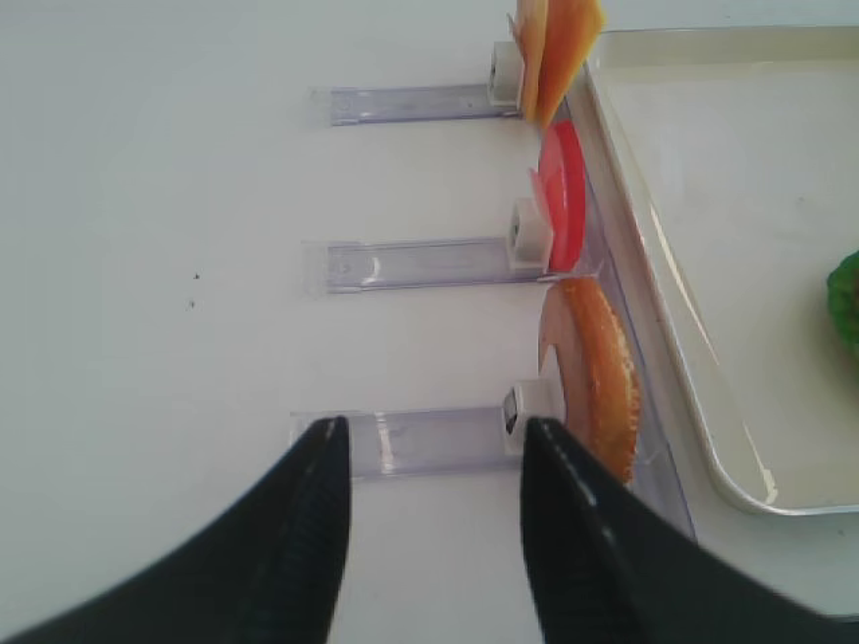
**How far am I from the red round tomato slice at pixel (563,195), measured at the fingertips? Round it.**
~24 cm

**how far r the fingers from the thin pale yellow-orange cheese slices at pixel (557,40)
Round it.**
~37 cm

